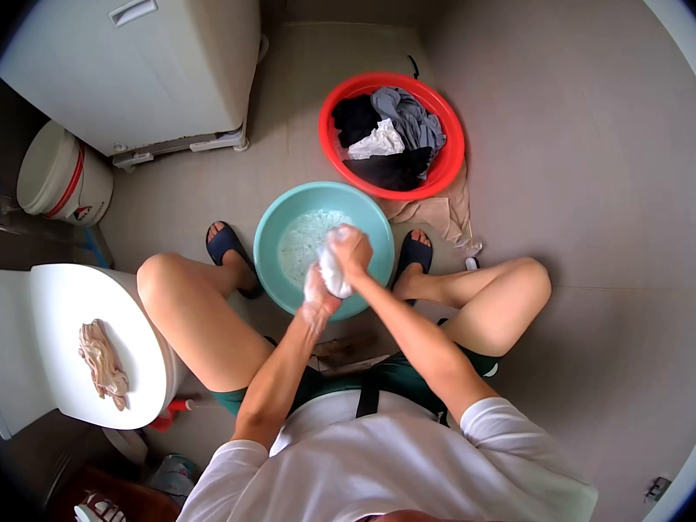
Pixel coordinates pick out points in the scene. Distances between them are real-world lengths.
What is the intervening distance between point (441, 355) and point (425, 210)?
22.60 inches

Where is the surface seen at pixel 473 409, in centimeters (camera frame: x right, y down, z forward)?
(15.1, 18.3, 26.4)

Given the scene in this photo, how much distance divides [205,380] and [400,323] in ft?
1.079

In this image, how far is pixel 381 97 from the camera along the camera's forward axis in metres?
0.716

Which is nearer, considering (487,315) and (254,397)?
(254,397)

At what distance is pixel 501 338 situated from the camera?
390 millimetres

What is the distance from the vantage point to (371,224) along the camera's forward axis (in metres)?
0.749

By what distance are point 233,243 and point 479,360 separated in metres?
0.701

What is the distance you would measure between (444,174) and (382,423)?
711 millimetres

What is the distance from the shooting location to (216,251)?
729 mm

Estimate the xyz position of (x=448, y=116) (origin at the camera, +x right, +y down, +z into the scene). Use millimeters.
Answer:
(319, -467, 726)

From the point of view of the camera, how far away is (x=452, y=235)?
32.57 inches

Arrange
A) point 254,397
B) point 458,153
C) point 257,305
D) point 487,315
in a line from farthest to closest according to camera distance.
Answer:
point 257,305 → point 458,153 → point 487,315 → point 254,397

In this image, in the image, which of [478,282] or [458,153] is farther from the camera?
[458,153]

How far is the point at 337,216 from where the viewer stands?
2.673 feet

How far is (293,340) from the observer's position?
421 mm

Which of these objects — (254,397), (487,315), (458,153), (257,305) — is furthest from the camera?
(257,305)

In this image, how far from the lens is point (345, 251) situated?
0.480 metres

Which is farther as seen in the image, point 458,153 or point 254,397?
point 458,153

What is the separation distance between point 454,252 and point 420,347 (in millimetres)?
554

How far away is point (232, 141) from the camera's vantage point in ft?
2.296

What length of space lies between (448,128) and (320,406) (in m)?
0.853

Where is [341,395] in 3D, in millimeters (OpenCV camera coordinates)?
(-13, 227, 409)
